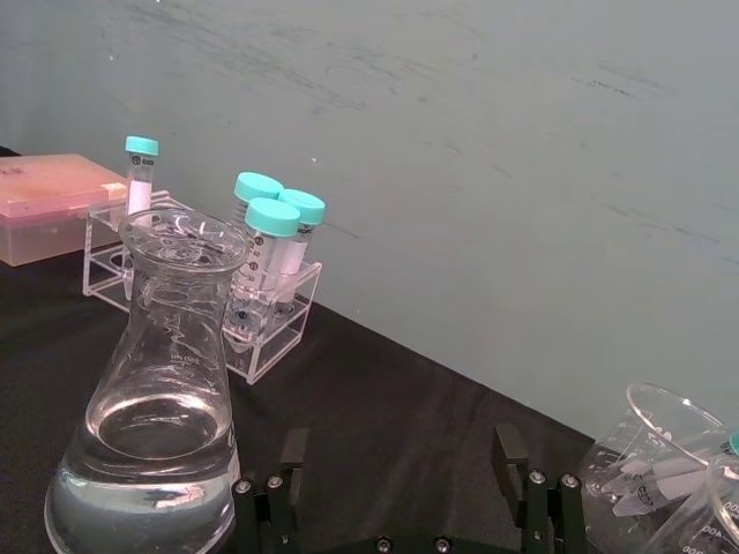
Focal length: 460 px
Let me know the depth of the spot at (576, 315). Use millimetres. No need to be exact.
638
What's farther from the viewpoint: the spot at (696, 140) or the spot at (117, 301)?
spot at (696, 140)
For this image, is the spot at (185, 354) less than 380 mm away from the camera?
yes
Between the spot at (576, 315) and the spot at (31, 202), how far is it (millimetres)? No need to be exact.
632
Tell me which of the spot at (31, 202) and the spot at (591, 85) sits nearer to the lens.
spot at (31, 202)
